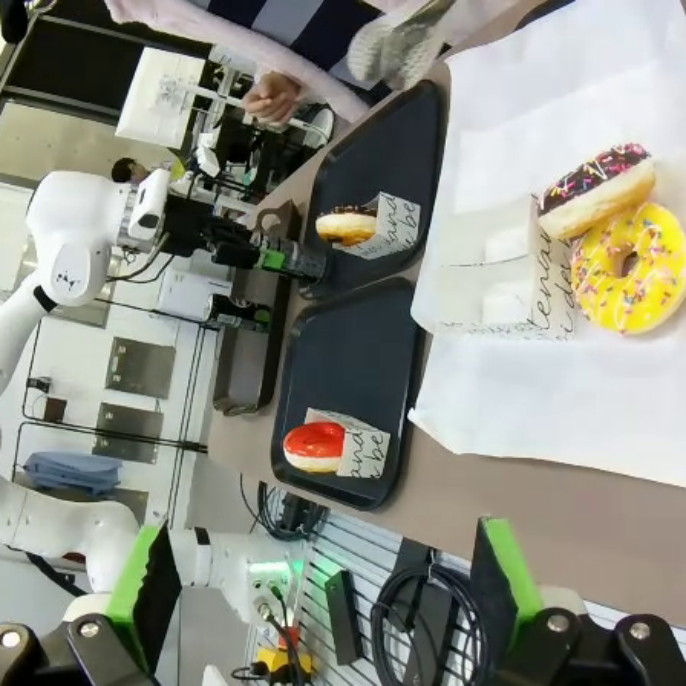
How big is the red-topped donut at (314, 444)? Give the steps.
Real span ~ 5.5 cm
Edge pixels: (314, 423), (314, 472)
Apparent span = 472 - 423 = 49 px
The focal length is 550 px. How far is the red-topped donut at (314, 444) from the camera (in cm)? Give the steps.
Distance from the camera = focal length * real span / apparent span = 550 * 5.5 / 49 = 61.7 cm
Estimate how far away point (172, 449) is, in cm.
426.0
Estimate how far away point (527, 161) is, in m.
0.430
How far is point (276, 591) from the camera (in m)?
1.015
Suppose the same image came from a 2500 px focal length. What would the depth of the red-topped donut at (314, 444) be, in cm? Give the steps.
Distance from the camera = focal length * real span / apparent span = 2500 * 5.5 / 49 = 280.6 cm
